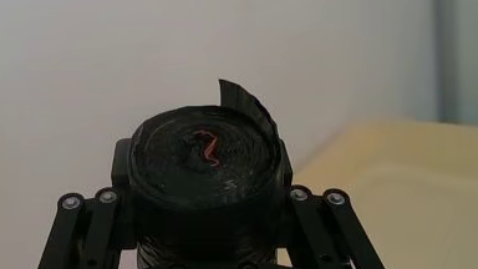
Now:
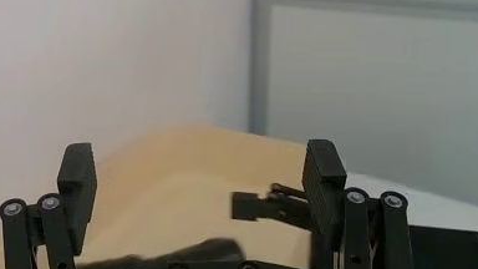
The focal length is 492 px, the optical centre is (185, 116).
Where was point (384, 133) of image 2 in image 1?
out of view
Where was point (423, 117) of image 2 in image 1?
out of view
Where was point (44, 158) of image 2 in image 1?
hidden
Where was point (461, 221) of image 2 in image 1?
out of view
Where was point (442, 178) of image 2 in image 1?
out of view
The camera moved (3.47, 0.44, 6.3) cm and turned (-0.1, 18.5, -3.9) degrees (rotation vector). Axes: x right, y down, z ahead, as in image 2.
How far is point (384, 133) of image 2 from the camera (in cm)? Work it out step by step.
Same point in image 1: out of view, so can't triangulate
Estimated depth ~ 81.9 cm
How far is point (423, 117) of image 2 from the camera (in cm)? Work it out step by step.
Same point in image 1: out of view, so can't triangulate
Estimated depth ~ 77.9 cm
